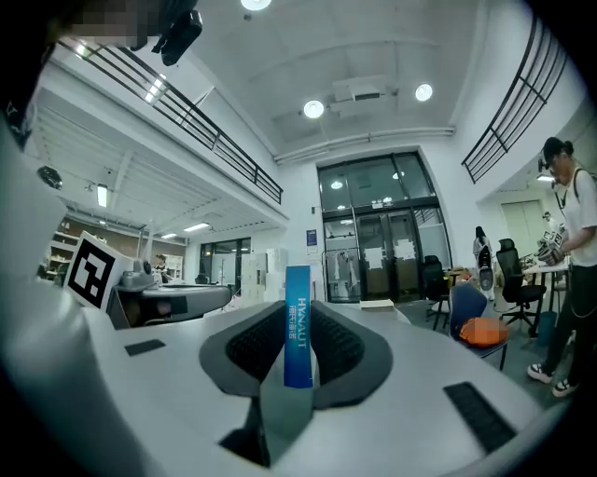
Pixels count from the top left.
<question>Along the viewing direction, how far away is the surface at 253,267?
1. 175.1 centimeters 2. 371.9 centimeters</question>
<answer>2.</answer>
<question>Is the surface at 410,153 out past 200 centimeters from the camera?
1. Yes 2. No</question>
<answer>1.</answer>
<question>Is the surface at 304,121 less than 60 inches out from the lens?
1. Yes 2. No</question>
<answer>2.</answer>
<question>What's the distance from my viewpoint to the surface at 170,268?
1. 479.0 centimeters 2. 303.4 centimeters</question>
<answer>1.</answer>
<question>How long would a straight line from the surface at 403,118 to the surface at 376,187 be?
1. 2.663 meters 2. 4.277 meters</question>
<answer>1.</answer>
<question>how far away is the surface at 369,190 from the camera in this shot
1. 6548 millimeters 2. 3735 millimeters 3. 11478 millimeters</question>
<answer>2.</answer>
